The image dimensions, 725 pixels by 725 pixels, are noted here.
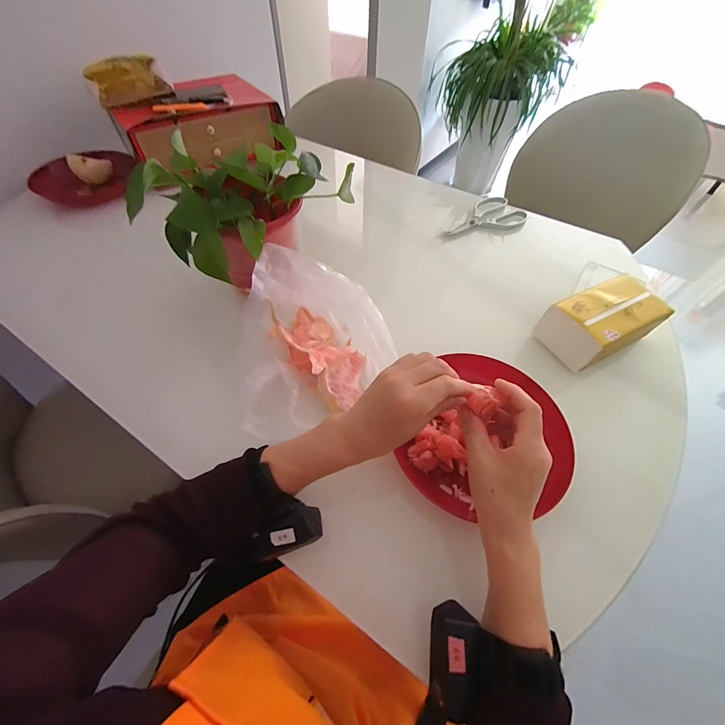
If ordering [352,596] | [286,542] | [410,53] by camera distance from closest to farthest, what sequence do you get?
[286,542] < [352,596] < [410,53]

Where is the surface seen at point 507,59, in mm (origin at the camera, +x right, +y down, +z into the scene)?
(642, -1342, 1419)

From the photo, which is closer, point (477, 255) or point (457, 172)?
point (477, 255)

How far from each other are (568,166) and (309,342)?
1.069 meters

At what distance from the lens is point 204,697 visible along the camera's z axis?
198mm

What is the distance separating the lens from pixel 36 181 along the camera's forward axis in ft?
2.137

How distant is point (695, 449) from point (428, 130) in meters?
2.382

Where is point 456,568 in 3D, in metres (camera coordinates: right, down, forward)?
(0.110, 0.240, 0.373)

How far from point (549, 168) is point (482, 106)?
0.791 m

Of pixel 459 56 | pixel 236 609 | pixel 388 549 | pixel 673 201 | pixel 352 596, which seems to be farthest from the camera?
pixel 459 56

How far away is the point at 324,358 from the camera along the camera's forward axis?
418mm

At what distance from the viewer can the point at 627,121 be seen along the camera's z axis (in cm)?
86.0

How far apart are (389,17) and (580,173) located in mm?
1289

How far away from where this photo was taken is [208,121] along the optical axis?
68.0 cm

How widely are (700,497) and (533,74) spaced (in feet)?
7.632

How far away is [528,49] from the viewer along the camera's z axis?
1.424 metres

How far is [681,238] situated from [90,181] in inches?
114.03

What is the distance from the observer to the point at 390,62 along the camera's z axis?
163.0 centimetres

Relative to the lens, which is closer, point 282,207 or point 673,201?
point 282,207

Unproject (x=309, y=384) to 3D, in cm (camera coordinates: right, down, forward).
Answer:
(-7.1, 3.0, 43.1)

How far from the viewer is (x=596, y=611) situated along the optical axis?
11.88 inches

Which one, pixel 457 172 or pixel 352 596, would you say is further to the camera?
pixel 457 172

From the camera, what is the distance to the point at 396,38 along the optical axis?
1.569 m
